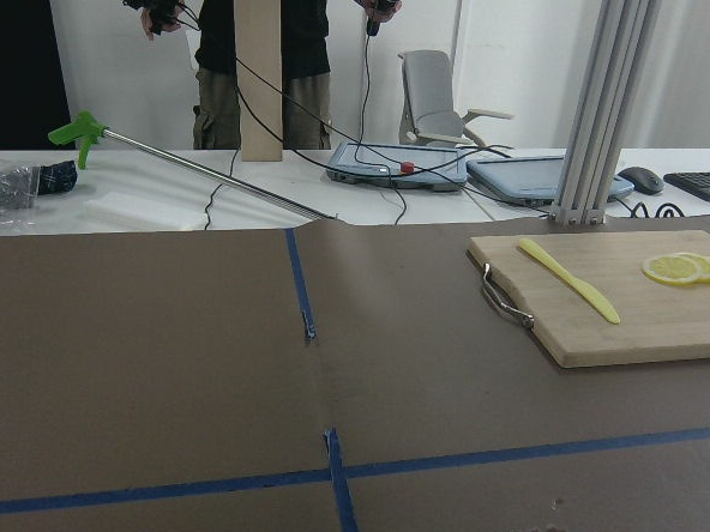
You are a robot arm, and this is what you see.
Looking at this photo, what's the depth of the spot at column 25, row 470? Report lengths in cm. Around 36.2 cm.
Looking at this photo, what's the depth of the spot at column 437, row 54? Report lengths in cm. Around 223.9 cm.
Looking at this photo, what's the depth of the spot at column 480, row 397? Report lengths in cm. Around 45.1 cm.
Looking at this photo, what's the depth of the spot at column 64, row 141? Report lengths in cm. Around 116.0 cm.
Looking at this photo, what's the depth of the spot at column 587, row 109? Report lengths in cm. Around 68.8 cm.
